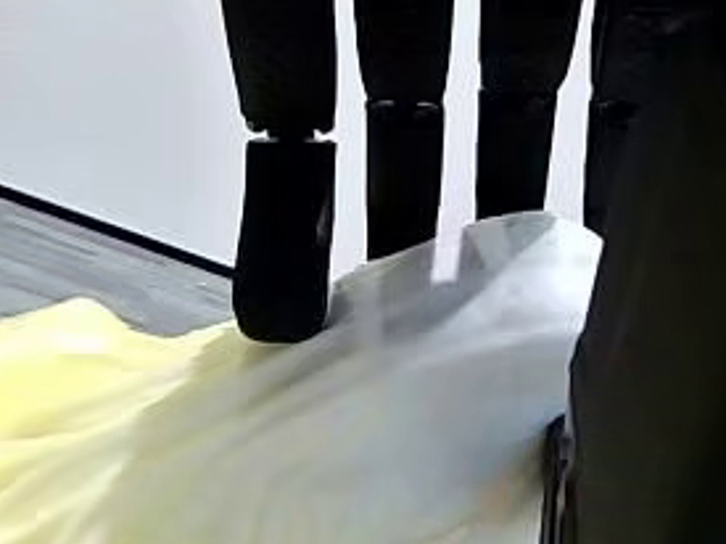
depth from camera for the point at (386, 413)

About 13.4 cm.

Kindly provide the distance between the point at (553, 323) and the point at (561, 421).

Just about 1.8 cm.

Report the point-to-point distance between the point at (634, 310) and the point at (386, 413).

The distance is about 7.4 cm.

